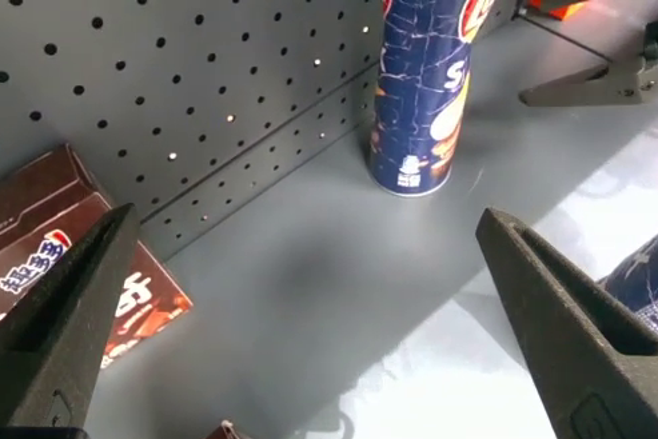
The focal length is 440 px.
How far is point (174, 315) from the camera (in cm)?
33.2
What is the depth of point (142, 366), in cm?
32.2
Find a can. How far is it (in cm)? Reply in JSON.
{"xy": [431, 27], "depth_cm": 22.6}
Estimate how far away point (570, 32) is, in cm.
40.2
